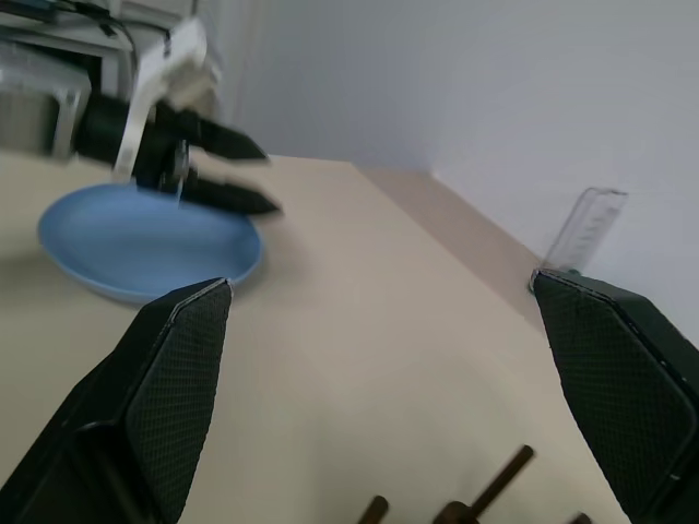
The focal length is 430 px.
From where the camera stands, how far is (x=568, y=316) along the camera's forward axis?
0.283 feet

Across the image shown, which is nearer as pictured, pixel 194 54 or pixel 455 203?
pixel 194 54

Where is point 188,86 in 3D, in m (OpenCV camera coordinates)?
(-0.103, -0.118, 0.285)

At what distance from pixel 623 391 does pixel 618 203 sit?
2.158 feet

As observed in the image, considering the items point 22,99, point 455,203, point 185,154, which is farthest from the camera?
point 455,203

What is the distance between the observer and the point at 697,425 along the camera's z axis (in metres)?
0.057

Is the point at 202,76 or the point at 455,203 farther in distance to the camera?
the point at 455,203

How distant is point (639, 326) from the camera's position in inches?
2.69

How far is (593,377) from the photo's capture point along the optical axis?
0.078 m

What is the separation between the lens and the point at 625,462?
6.9 cm

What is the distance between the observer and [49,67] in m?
0.268

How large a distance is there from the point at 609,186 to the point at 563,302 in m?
0.645

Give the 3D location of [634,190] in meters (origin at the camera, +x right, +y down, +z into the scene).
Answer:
(0.408, -0.103, 0.598)

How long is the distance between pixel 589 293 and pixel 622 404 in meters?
0.020

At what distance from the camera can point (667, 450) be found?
0.061 m

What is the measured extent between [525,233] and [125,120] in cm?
64.0

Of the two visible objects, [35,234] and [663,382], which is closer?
[663,382]

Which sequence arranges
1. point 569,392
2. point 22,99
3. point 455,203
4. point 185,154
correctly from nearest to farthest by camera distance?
1. point 569,392
2. point 22,99
3. point 185,154
4. point 455,203

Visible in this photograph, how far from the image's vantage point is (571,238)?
64.1 cm

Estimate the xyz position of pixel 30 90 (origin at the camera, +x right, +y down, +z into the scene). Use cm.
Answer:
(-18.8, -10.4, 25.5)

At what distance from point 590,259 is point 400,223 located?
29.8cm

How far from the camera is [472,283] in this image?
0.559 meters

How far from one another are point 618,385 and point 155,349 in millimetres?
75
